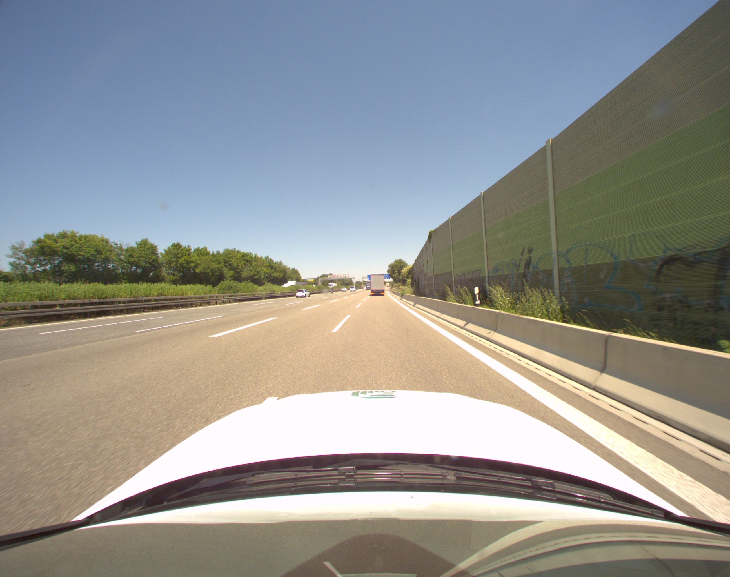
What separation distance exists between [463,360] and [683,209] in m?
4.36

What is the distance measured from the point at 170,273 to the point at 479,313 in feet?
222

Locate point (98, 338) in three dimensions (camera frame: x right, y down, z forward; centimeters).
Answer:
(-947, 178, 952)

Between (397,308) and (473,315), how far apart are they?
1053 cm

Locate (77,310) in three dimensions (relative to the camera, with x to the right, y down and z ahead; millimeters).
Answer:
(-16900, 1326, 15802)

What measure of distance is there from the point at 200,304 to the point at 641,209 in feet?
104

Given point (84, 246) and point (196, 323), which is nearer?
point (196, 323)

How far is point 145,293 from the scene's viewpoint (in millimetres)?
21155

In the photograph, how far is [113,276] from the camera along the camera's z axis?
43713 millimetres

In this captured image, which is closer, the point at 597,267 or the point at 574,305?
the point at 597,267

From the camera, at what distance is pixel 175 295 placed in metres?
24.5

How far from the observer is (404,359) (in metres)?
5.84

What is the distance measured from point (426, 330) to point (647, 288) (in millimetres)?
5724

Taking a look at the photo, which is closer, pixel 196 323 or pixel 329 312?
pixel 196 323

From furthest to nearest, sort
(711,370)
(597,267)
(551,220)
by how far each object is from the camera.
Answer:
(551,220), (597,267), (711,370)

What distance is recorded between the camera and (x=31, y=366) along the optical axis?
6044 mm

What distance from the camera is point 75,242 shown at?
3692 centimetres

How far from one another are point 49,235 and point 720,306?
57.9 m

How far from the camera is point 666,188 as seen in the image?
4.68 metres

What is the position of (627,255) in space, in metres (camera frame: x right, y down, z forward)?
(5.14, -0.62, 5.45)

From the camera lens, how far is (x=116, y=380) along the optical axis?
193 inches

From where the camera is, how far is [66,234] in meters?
37.3

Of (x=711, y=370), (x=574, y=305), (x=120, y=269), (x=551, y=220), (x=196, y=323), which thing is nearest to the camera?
(x=711, y=370)
